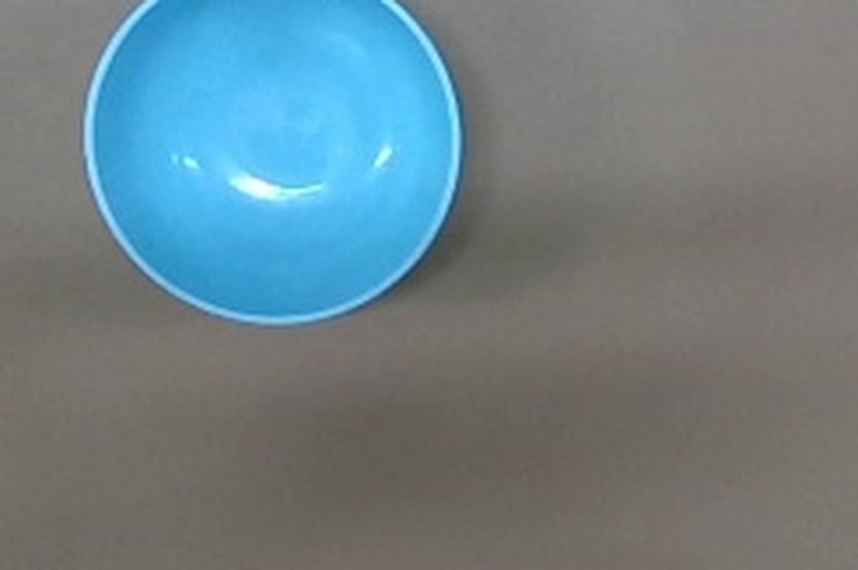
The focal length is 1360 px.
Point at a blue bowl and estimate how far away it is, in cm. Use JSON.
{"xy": [267, 103], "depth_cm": 52.2}
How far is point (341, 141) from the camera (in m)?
0.525
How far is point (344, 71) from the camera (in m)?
0.519
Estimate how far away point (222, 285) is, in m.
0.502
